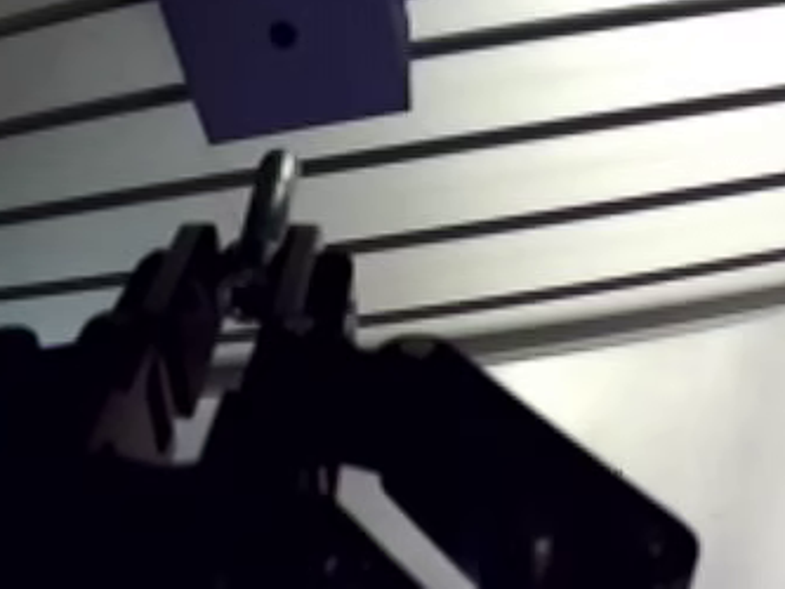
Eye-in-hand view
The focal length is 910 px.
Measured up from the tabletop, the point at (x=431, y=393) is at 256 millimetres.
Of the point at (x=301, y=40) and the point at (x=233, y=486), the point at (x=233, y=486) is higher.
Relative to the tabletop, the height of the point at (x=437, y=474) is 262 millimetres.
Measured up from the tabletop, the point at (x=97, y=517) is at 287 millimetres.
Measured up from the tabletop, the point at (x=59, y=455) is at 277 millimetres.
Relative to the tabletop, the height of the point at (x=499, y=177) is 0 millimetres.
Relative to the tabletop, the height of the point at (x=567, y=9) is 0 millimetres.
